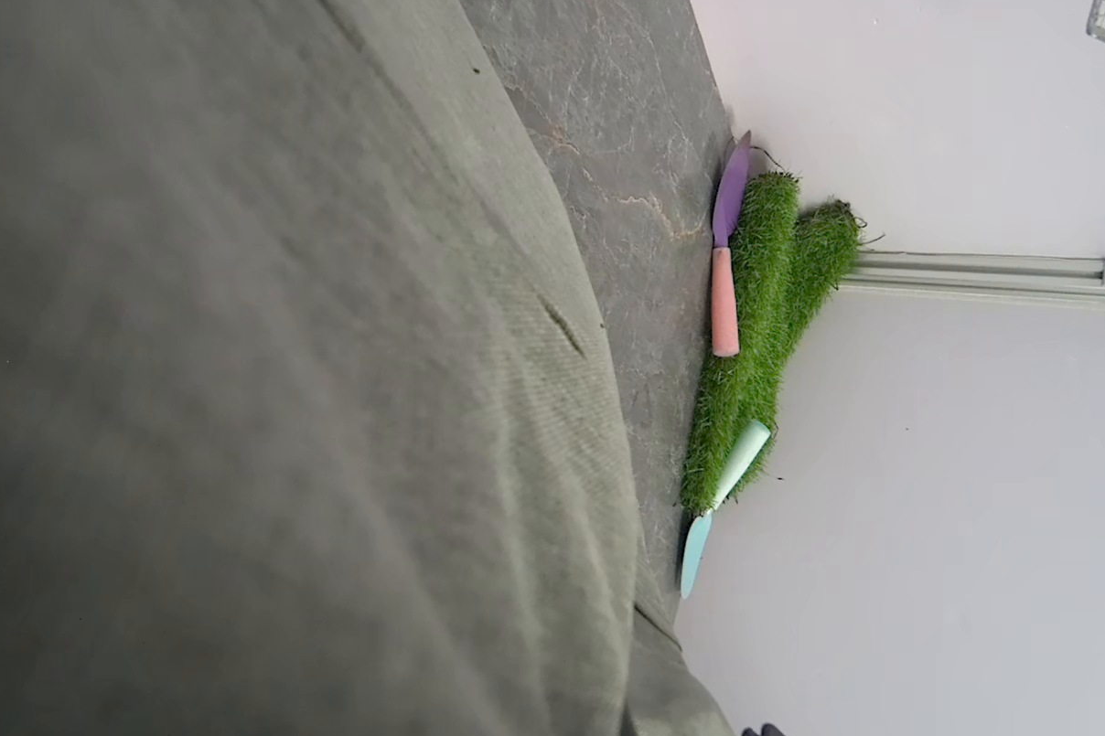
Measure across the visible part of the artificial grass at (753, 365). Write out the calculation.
Real size ≈ 36.9 cm
Edge pixels: (707, 509), (804, 212)
Size in the image = √((804 - 707)² + (509 - 212)²) = 312 px
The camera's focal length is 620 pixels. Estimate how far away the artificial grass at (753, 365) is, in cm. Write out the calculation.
Distance = focal length × real size / size in the image = 620 × 36.9 / 312 = 73.3 cm
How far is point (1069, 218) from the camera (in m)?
0.619
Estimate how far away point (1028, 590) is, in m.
0.618
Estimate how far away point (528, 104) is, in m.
0.353
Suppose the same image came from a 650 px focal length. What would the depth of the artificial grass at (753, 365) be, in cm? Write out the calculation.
Distance = focal length × real size / size in the image = 650 × 36.9 / 312 = 76.9 cm
